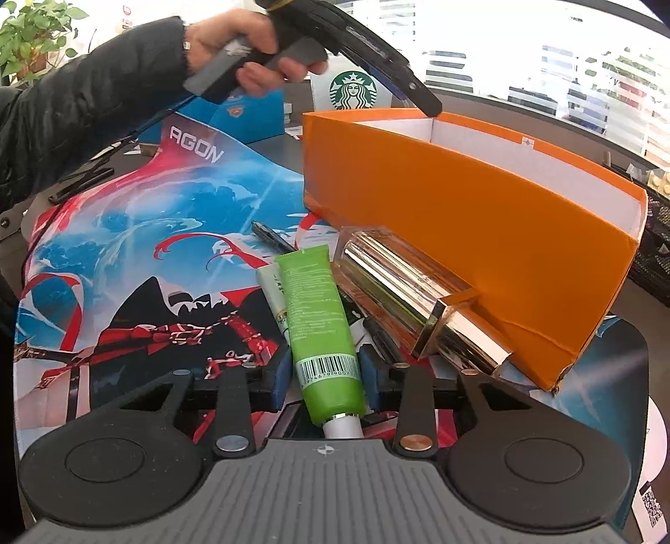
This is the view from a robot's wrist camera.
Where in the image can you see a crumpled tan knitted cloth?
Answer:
I'd need a view that shows the crumpled tan knitted cloth, and this one doesn't.
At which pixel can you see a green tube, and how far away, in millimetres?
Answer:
x=318, y=310, 142mm
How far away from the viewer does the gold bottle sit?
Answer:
157mm
